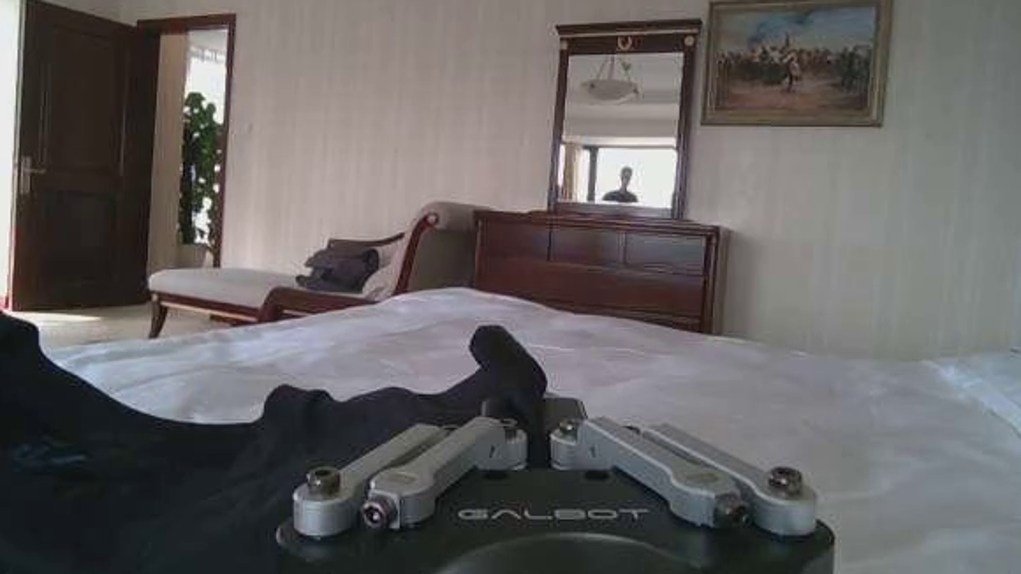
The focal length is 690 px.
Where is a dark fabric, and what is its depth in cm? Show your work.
Location: (340, 268)
Opposite edges: (310, 269), (377, 269)
Size in the image = 377 - 310 = 67 px
Actual size ≈ 36.0 cm
Depth = focal length * actual size / size in the image = 690 * 36.0 / 67 = 370.7 cm
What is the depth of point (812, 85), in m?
3.214
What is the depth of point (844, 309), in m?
3.177
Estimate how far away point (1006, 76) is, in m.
2.917
